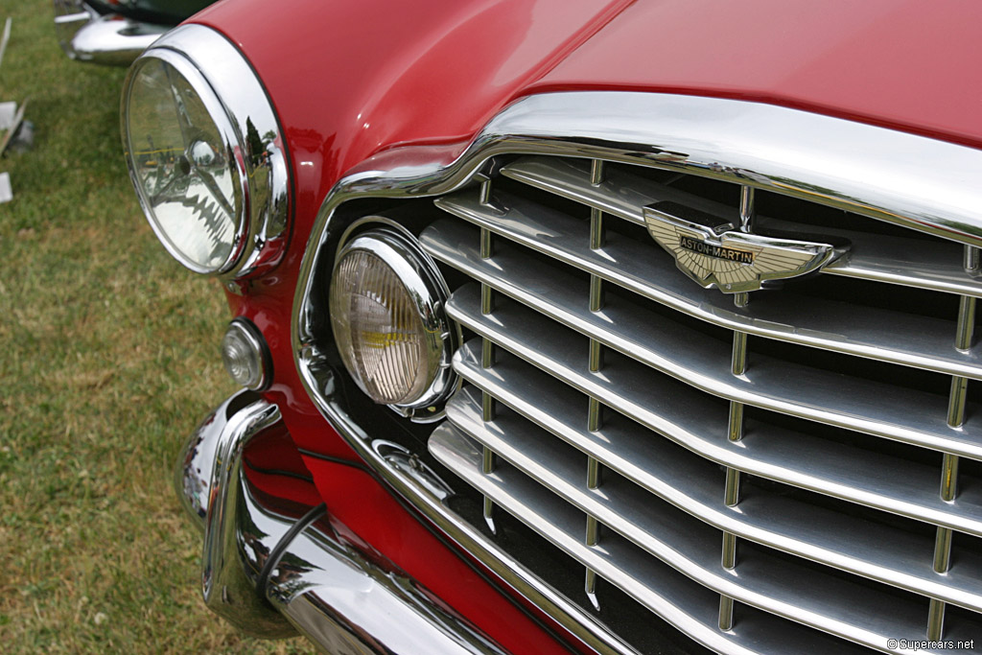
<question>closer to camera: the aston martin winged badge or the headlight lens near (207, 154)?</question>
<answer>the aston martin winged badge</answer>
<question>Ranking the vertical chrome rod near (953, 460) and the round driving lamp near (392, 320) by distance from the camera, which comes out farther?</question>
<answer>the round driving lamp</answer>
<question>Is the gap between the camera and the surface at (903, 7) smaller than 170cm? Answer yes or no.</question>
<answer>yes</answer>
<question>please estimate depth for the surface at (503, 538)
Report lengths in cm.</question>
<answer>98.4cm</answer>
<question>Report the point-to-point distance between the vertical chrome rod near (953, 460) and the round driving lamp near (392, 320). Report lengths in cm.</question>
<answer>41.3cm</answer>
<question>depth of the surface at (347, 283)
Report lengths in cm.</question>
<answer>102.4cm</answer>
